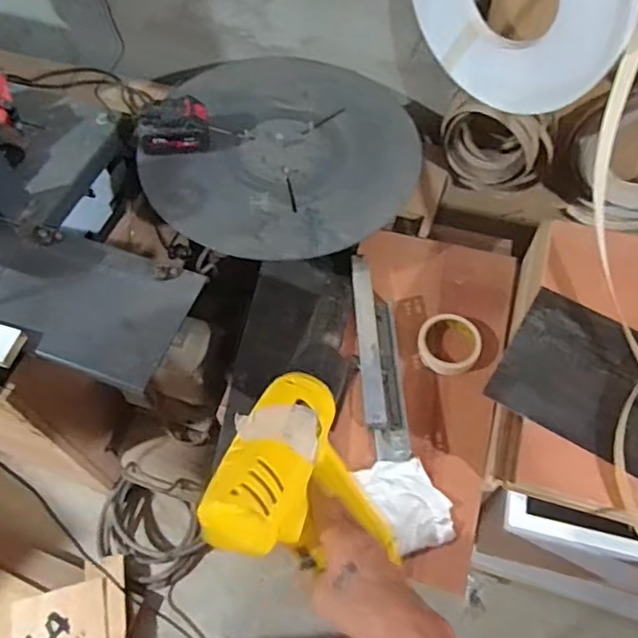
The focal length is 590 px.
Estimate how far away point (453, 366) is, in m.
0.918
